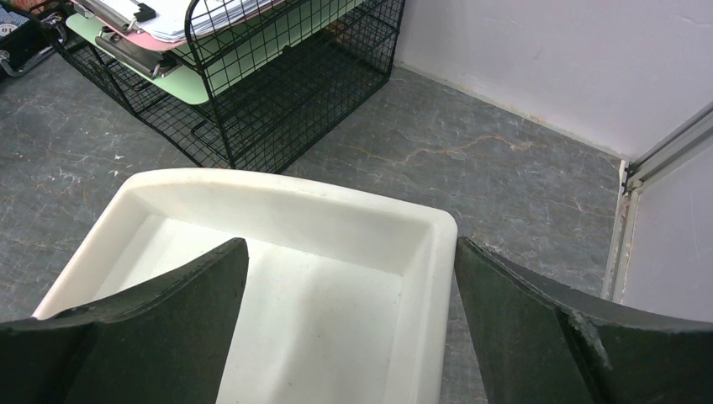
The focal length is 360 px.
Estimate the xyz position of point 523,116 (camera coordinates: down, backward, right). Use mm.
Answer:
(-131, -545, 254)

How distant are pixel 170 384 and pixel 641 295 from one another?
1.654 ft

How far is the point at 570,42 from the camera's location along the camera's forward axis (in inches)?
18.04

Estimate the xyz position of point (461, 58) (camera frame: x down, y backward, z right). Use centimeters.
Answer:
(-21.7, -54.3, 16.0)

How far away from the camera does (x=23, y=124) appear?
48.1 centimetres

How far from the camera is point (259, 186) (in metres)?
0.17

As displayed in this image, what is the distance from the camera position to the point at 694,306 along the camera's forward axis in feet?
1.13

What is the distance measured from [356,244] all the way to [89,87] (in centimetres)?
54.4

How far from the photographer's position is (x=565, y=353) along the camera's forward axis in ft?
0.23

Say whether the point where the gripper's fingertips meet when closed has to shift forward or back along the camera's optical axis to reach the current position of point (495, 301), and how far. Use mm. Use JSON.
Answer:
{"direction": "back", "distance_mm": 42}

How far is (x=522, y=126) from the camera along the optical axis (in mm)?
531

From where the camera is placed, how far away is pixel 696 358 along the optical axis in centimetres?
4.8

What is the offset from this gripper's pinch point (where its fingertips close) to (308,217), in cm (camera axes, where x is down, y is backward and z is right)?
(-1.0, -2.6, -2.1)

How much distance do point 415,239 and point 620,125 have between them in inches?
19.62

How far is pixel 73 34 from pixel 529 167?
0.71m

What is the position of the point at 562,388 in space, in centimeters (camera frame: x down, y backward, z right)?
(3.8, -7.3, 4.2)

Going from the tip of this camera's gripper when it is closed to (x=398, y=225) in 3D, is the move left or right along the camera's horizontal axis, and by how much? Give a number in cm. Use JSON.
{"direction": "right", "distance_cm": 2.1}

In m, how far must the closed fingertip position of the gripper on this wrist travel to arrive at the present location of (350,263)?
0.04

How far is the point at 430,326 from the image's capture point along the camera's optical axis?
0.453 ft

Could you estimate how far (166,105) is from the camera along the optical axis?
20.03 inches

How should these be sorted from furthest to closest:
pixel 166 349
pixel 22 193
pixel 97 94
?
pixel 97 94
pixel 22 193
pixel 166 349

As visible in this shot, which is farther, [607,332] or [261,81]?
[261,81]

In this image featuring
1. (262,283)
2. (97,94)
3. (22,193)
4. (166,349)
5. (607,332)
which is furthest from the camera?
(97,94)

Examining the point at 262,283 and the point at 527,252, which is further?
the point at 527,252

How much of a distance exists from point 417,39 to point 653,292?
0.45 m

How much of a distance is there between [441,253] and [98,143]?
19.78 inches

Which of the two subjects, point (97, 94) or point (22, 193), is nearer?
point (22, 193)
